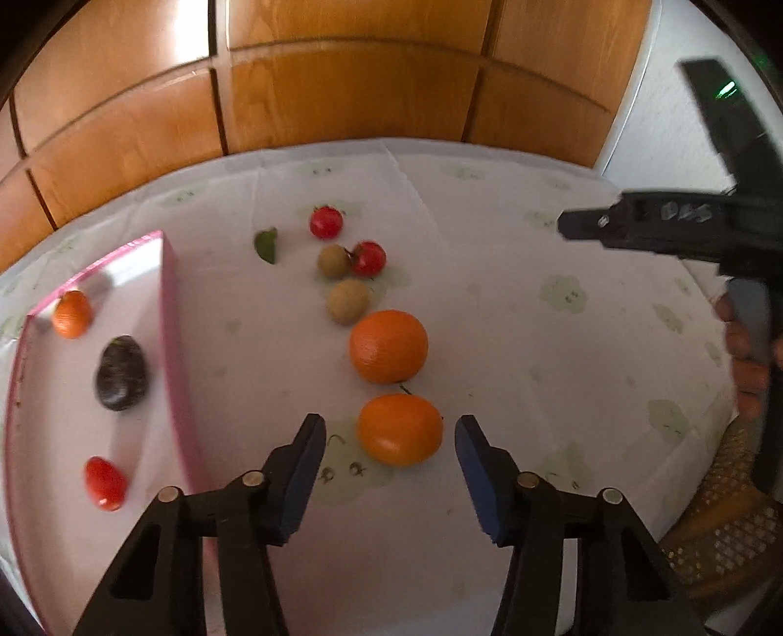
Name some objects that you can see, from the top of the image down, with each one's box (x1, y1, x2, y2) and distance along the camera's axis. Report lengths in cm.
1. red cherry tomato: [309, 205, 344, 240]; 22.4 cm
2. green leaf: [254, 227, 277, 264]; 21.7 cm
3. red cherry tomato: [352, 241, 387, 277]; 20.4 cm
4. brown longan fruit: [317, 245, 351, 280]; 20.1 cm
5. brown longan fruit: [327, 279, 370, 326]; 18.1 cm
6. orange fruit: [349, 310, 428, 384]; 14.7 cm
7. orange fruit: [357, 394, 443, 467]; 13.0 cm

